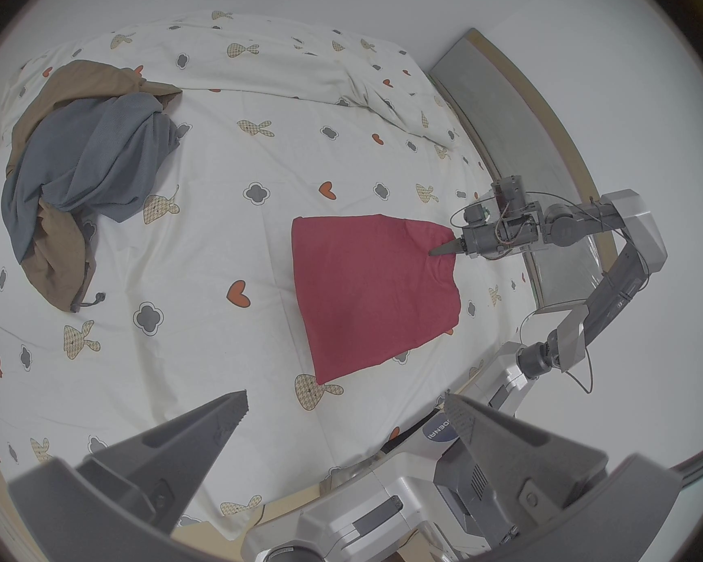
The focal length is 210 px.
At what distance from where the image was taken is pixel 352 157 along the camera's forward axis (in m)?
0.47

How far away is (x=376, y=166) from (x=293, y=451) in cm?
62.5

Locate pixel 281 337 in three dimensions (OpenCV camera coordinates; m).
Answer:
(-0.109, 0.088, 0.309)

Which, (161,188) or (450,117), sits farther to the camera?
(450,117)

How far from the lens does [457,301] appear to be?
0.44 meters

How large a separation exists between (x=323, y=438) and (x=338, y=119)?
717mm

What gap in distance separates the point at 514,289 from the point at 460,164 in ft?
1.71

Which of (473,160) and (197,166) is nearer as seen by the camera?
(197,166)

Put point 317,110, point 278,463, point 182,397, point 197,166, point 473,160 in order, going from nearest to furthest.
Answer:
point 182,397
point 278,463
point 197,166
point 317,110
point 473,160

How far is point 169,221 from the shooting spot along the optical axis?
0.26 metres

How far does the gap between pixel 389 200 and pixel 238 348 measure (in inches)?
17.28

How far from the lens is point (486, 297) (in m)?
0.59

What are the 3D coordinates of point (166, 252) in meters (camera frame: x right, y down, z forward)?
(-0.282, -0.049, 0.254)

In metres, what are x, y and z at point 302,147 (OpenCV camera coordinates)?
(-0.103, -0.294, 0.411)

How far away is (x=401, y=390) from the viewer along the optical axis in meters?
0.39

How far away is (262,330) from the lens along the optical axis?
11.80 inches

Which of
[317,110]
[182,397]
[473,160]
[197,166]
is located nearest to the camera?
[182,397]

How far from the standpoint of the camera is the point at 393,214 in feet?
1.57

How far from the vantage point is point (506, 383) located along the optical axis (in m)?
0.43

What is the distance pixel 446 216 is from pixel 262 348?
578 mm

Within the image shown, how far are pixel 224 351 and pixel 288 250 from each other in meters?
0.19

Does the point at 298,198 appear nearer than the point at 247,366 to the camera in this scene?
No

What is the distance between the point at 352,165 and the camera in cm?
45.9
